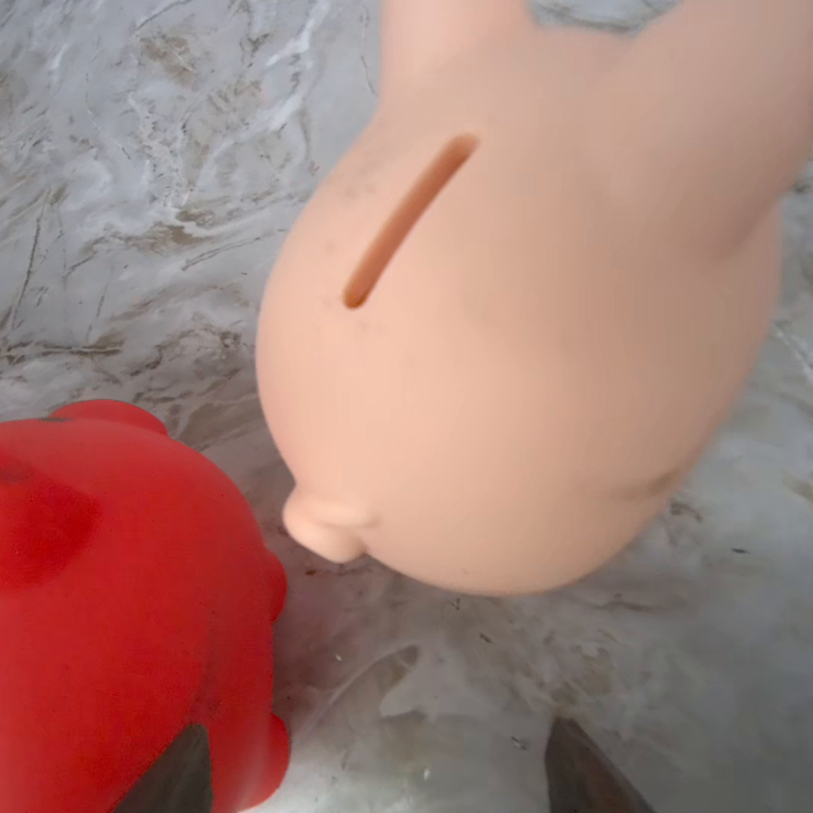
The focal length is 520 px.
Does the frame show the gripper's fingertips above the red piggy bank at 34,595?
No.
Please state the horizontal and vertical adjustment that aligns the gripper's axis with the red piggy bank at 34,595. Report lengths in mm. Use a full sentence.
Move the gripper 62 millimeters to the left and 26 millimeters up.
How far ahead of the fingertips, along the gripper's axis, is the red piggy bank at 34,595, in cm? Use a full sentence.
The gripper's remaining advance to be level with the red piggy bank at 34,595 is 1 centimeter.
